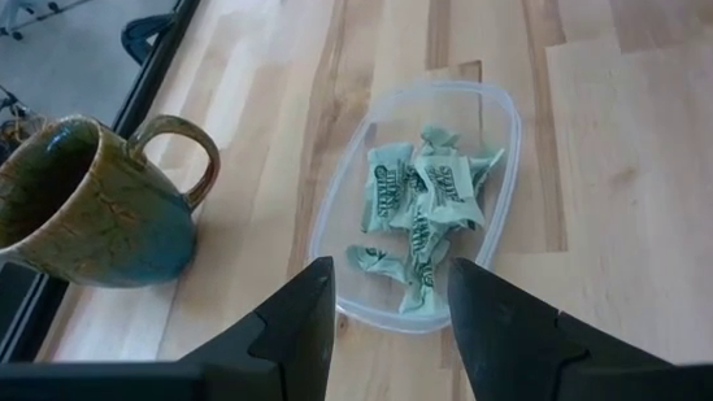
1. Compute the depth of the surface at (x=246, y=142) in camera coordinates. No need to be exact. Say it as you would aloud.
thirty-eight centimetres
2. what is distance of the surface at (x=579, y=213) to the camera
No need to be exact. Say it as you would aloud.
twenty-three centimetres
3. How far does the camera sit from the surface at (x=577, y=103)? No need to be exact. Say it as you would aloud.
twenty-seven centimetres
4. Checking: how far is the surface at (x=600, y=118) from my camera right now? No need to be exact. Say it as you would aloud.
twenty-five centimetres
